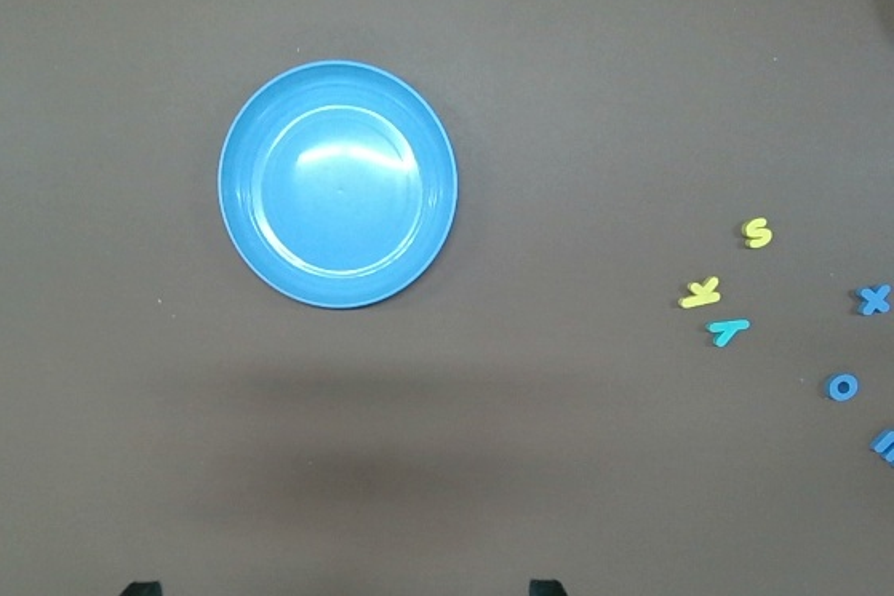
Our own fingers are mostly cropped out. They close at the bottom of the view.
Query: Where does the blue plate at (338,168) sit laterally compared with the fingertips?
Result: 3.2 centimeters left.
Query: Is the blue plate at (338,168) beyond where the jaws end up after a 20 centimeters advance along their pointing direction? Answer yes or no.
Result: Yes.
